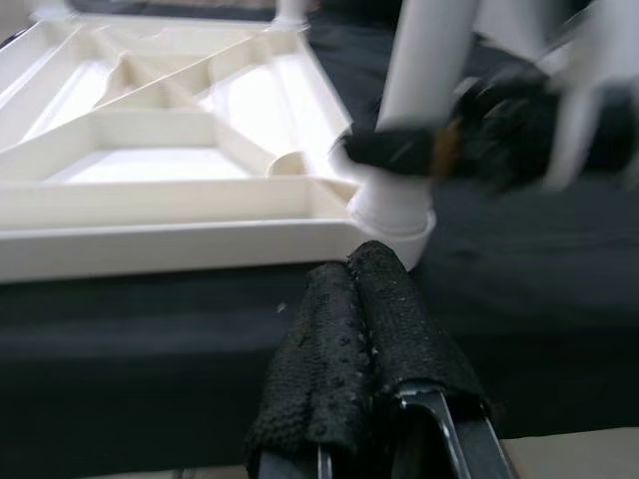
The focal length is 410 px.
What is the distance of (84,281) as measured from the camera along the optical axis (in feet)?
0.700

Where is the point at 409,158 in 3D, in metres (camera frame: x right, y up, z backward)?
(0.042, 0.038, -0.193)

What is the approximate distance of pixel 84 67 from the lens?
0.445m

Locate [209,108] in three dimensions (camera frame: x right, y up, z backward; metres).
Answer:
(-0.107, 0.124, -0.386)

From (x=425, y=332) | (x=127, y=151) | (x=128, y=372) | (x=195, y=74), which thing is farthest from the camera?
(x=195, y=74)

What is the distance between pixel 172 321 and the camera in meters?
0.202

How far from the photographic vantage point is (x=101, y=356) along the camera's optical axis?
0.607 feet

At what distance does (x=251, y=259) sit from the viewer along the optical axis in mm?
226

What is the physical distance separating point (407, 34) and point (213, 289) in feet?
0.520

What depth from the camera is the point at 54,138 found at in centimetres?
26.8

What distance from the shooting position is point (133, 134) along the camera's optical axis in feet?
0.992

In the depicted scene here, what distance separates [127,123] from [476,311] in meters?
0.272

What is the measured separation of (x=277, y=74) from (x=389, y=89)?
1.076 ft

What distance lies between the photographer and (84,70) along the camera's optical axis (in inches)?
17.26

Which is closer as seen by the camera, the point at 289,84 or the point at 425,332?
the point at 425,332

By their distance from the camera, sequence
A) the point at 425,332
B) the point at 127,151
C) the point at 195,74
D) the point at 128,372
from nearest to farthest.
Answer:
the point at 425,332 → the point at 128,372 → the point at 127,151 → the point at 195,74

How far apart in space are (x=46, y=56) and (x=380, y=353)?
1.710ft

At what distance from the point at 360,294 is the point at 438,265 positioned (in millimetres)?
198

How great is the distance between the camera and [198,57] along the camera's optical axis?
429mm

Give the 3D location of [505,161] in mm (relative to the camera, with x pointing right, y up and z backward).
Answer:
(86, 36, -189)

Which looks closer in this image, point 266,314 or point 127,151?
point 266,314

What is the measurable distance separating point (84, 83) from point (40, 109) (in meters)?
0.079
